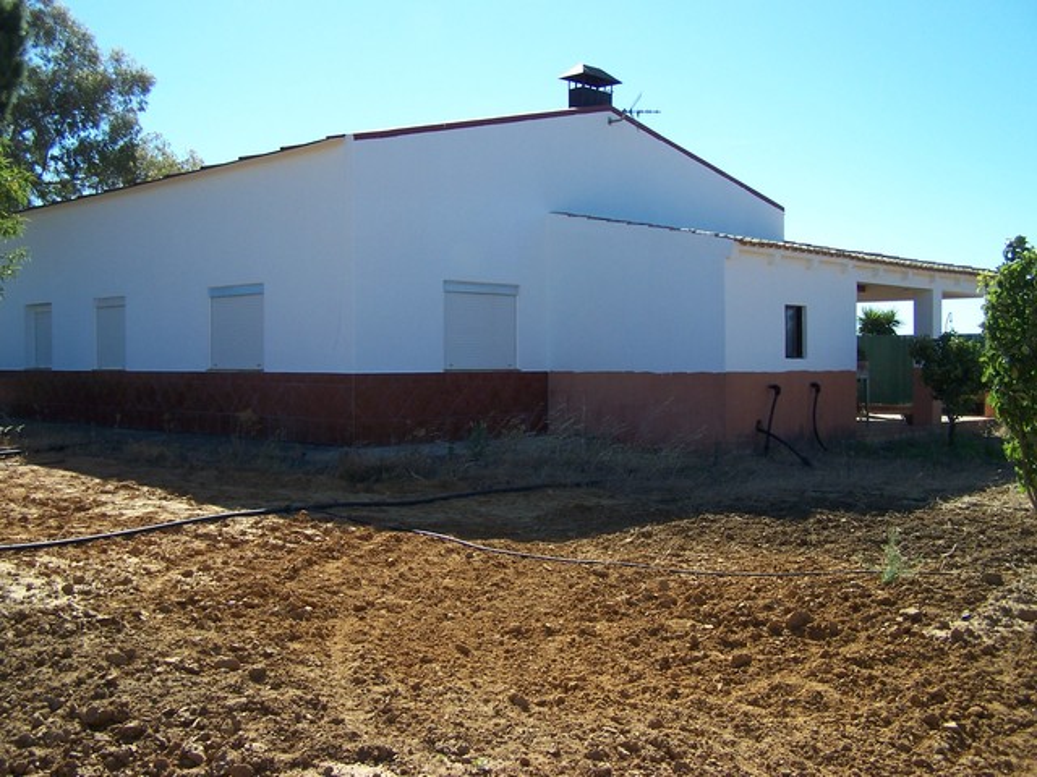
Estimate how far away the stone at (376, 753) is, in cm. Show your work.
Edge pixels: (356, 754), (396, 754)
True span ≈ 17.5 cm
Span in pixels = 396 - 356 = 40 px
Focal length ≈ 1050 px
Depth = focal length * true span / span in pixels = 1050 * 17.5 / 40 = 459.4 cm
